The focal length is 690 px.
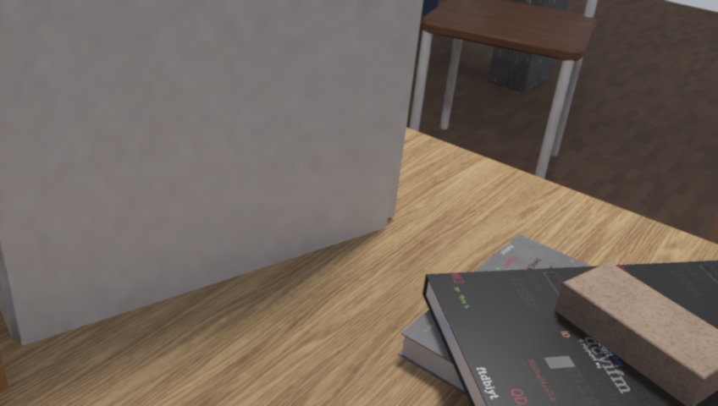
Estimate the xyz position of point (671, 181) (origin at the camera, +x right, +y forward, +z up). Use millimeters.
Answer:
(992, 2195, 68)

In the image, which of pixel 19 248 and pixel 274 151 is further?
pixel 274 151

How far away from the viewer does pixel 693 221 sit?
1.982 meters

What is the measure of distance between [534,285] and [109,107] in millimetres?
296

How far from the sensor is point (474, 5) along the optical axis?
2.052 m

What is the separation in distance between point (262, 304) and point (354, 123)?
14.9 centimetres

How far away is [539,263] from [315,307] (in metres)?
0.176

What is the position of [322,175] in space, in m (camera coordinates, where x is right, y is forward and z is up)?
(-0.028, 0.519, 0.021)

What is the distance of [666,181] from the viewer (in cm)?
219.1

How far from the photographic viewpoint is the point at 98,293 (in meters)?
0.449

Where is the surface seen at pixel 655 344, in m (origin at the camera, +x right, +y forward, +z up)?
(0.169, 0.394, -0.081)

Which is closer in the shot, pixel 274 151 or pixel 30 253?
pixel 30 253

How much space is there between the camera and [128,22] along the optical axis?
0.380 meters

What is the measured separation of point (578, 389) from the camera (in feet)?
1.282

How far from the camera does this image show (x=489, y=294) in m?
0.460

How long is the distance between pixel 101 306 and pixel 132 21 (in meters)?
0.189

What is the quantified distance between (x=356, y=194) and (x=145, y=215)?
0.570 feet

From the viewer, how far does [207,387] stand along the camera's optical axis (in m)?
0.417

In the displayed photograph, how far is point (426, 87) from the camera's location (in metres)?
2.732

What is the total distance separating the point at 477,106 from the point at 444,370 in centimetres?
225.7
